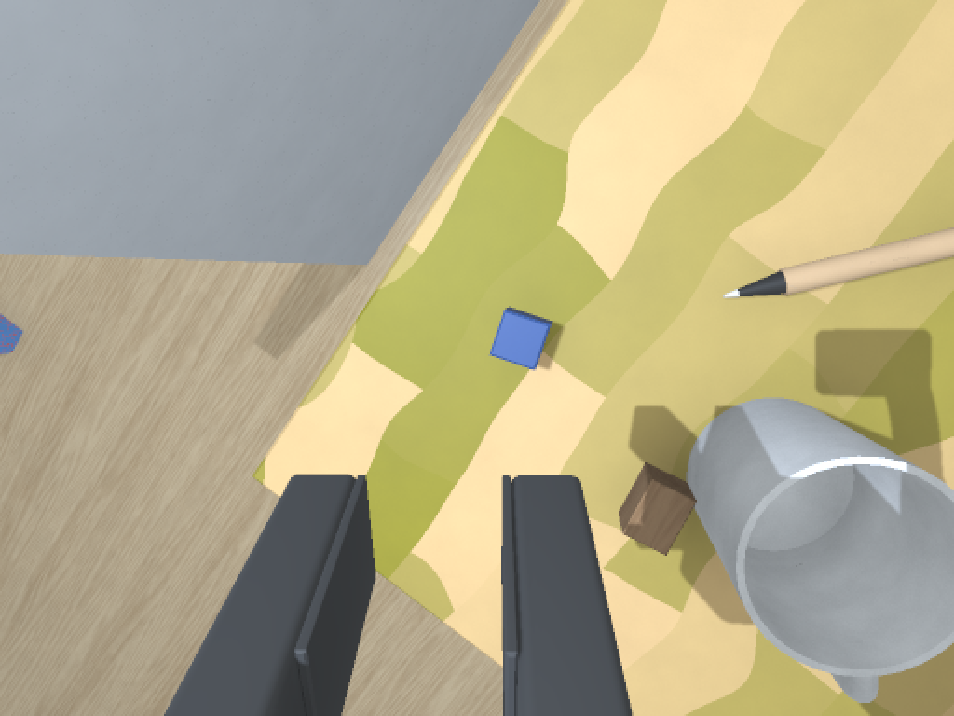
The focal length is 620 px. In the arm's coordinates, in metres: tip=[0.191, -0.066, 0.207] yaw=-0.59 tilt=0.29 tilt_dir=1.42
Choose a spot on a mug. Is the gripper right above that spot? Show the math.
Mug: pixel (828, 539)
Where the gripper would land: (529, 354)
Offset right in the picture: about 0.159 m
Offset up in the picture: about -0.098 m
Picture right, in the arm's axes = (cos(yaw), sin(yaw)) = (cos(-0.59), sin(-0.59)) = (0.831, -0.556)
Picture up, in the arm's axes = (-sin(yaw), cos(yaw)) = (0.556, 0.831)
Move = offset right * picture right + offset up * picture up = 0.159 * (0.831, -0.556) + (-0.098) * (0.556, 0.831) = (0.078, -0.170) m
Goal = tip + move = (0.191, -0.066) + (0.078, -0.170) = (0.269, -0.236) m
Distance to move = sqrt(0.078^2 + (-0.170)^2) = 0.187 m
Lined up (within 0.02 m)? 0.187 >= 0.02, so no
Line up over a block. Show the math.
Block: pixel (520, 338)
Where the gripper would land: (529, 354)
Offset right in the picture: about -0.005 m
Offset up in the picture: about 0.009 m
Picture right, in the arm's axes = (cos(yaw), sin(yaw)) = (cos(-0.59), sin(-0.59)) = (0.831, -0.556)
Picture up, in the arm's axes = (-sin(yaw), cos(yaw)) = (0.556, 0.831)
Move = offset right * picture right + offset up * picture up = -0.005 * (0.831, -0.556) + 0.009 * (0.556, 0.831) = (0.001, 0.010) m
Goal = tip + move = (0.191, -0.066) + (0.001, 0.010) = (0.192, -0.056) m
Distance to move = sqrt(0.001^2 + 0.010^2) = 0.010 m
Lined up before the move (within 0.02 m)? 0.010 < 0.02, so yes
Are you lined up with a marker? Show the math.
Marker: pixel (854, 265)
Where the gripper would land: (529, 354)
Offset right in the picture: about 0.158 m
Offset up in the picture: about 0.046 m
Picture right, in the arm's axes = (cos(yaw), sin(yaw)) = (cos(-0.59), sin(-0.59)) = (0.831, -0.556)
Picture up, in the arm's axes = (-sin(yaw), cos(yaw)) = (0.556, 0.831)
Move = offset right * picture right + offset up * picture up = 0.158 * (0.831, -0.556) + 0.046 * (0.556, 0.831) = (0.157, -0.050) m
Goal = tip + move = (0.191, -0.066) + (0.157, -0.050) = (0.348, -0.116) m
Distance to move = sqrt(0.157^2 + (-0.050)^2) = 0.165 m
Lined up (within 0.02 m)? 0.165 >= 0.02, so no
